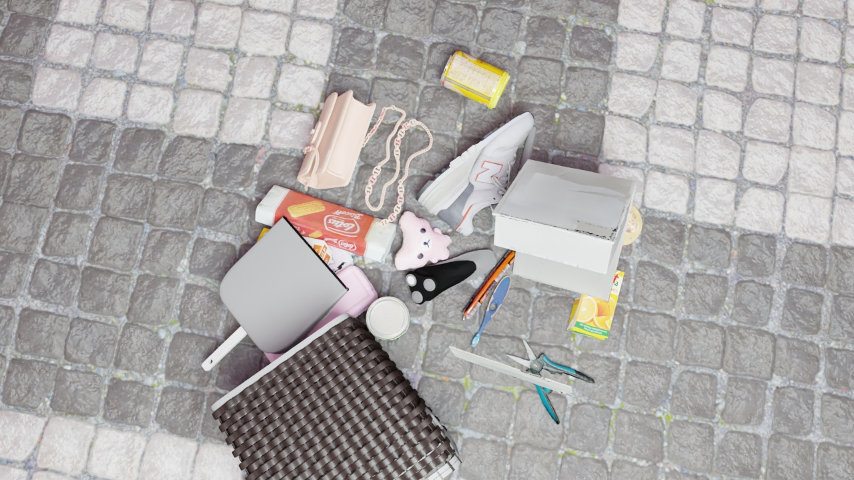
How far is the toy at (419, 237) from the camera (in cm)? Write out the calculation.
Edges: (409, 211), (409, 269)
Actual size parallel to the image plane ≈ 9.8 cm
Size in pixels = 269 - 211 = 58 px
Focal length ≈ 610 px
Depth = focal length · actual size / size in pixels = 610 · 9.8 / 58 = 103.1 cm
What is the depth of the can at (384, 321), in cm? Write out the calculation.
Edges: (365, 318), (410, 318)
Actual size parallel to the image plane ≈ 7.1 cm
Size in pixels = 410 - 365 = 45 px
Depth = focal length · actual size / size in pixels = 610 · 7.1 / 45 = 96.2 cm
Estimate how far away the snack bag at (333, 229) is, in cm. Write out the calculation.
Edges: (260, 202), (391, 246)
Actual size parallel to the image plane ≈ 22.9 cm
Size in pixels = √((391 - 260)² + (246 - 202)²) = 138 px
Depth = focal length · actual size / size in pixels = 610 · 22.9 / 138 = 101.2 cm
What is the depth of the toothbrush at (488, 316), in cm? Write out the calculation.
Edges: (507, 276), (474, 347)
Actual size parallel to the image plane ≈ 13.1 cm
Size in pixels = √((507 - 474)² + (347 - 276)²) = 78 px
Depth = focal length · actual size / size in pixels = 610 · 13.1 / 78 = 102.4 cm
